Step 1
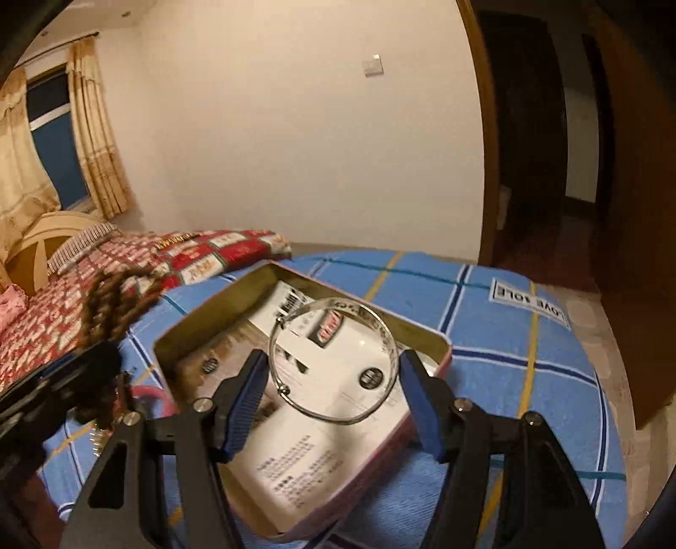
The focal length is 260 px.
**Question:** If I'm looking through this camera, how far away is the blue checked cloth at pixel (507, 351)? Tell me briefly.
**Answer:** It's roughly 16.0 centimetres from the lens.

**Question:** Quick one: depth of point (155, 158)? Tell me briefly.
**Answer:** Somewhere near 168.6 centimetres.

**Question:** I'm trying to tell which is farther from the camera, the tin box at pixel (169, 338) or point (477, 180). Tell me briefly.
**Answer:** Farther: point (477, 180)

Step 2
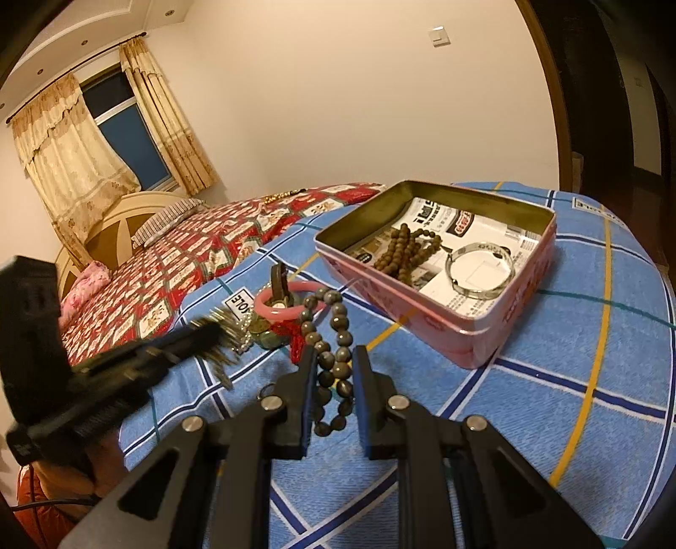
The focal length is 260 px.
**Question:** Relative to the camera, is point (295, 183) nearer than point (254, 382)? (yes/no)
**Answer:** no

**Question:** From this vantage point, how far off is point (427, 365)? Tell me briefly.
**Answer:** Somewhere near 16.0 centimetres.

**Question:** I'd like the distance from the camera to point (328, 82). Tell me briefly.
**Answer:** The camera is 116.7 centimetres from point (328, 82).

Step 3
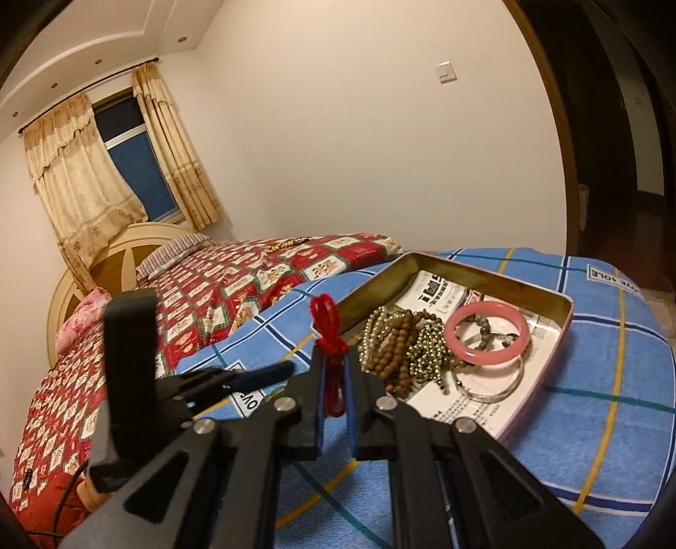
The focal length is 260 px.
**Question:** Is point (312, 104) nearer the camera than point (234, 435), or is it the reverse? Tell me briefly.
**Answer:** Point (234, 435) sits closer.

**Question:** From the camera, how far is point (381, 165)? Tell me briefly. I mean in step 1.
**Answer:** That's 109.1 centimetres.

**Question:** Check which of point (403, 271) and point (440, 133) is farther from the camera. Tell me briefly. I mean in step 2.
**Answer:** Probably point (440, 133).

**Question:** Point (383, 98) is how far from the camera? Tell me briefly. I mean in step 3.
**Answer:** The depth is 103.4 centimetres.

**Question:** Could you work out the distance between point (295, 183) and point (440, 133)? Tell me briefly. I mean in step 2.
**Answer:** They're about 130.2 centimetres apart.

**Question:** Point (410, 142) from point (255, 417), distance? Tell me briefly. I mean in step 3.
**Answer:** Somewhere around 136.3 centimetres.

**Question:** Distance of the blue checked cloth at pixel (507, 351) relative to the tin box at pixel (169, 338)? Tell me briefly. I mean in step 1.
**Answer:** About 28.5 centimetres, straight-line.

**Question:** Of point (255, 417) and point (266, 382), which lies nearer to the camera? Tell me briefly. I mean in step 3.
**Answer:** Point (255, 417) is nearer the lens.

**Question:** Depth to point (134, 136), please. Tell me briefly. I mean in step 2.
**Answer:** I'd say 143.2 centimetres.

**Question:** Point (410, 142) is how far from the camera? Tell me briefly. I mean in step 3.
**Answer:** 110.8 centimetres.

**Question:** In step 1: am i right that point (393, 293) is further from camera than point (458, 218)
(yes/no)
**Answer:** no

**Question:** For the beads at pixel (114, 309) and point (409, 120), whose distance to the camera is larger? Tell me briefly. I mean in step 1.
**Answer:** Point (409, 120) is the more distant one.

